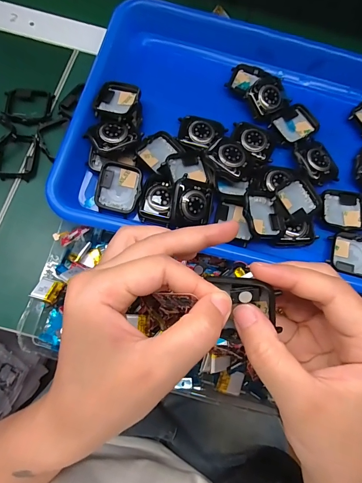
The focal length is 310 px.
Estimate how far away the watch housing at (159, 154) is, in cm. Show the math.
Edge pixels: (143, 162), (173, 138)
Physical span: about 3.6 cm
Span in the image = sqrt((173 - 143)^2 + (162 - 138)^2) = 38 px
Distance = focal length * physical span / span in the image = 310 * 3.6 / 38 = 29.4 cm
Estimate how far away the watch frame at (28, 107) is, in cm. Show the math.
Edge pixels: (4, 107), (51, 107)
Physical span: about 4.6 cm
Span in the image = 51 - 4 = 47 px
Distance = focal length * physical span / span in the image = 310 * 4.6 / 47 = 30.3 cm
